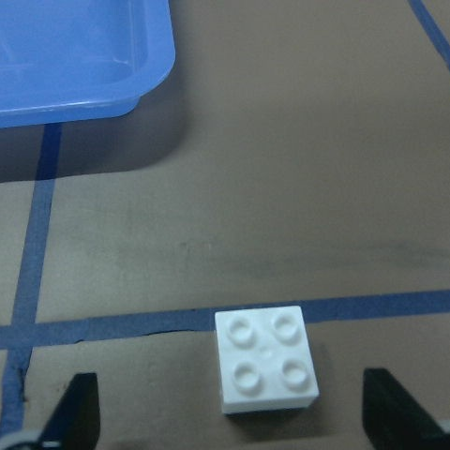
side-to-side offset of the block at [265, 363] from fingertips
Right by 1.3 cm.
